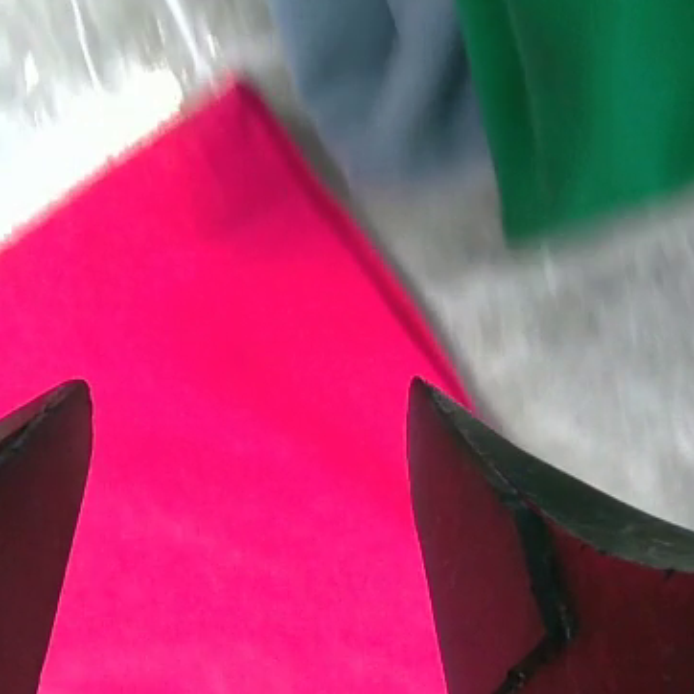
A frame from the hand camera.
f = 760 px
From where the picture was taken, the green cloth at column 664, row 4 is about 0.080 m away.
The scene depth at the red cloth at column 246, row 618 is 0.221 m.
The lateral shift required before the jaws line up with the green cloth at column 664, row 4 is 0.048 m to the right.
